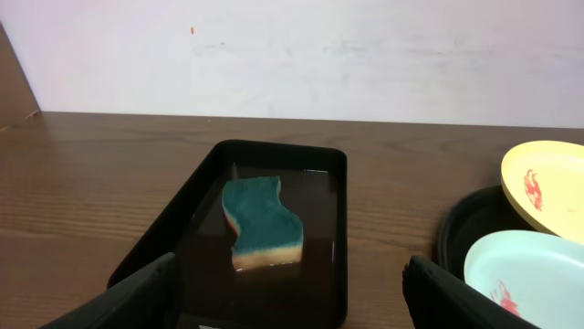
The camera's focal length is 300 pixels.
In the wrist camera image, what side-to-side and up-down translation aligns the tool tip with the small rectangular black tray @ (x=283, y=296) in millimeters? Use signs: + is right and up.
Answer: [-9, -151]
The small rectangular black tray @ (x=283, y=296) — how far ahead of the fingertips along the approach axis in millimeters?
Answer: 116
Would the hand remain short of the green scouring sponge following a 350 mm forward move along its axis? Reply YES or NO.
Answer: NO
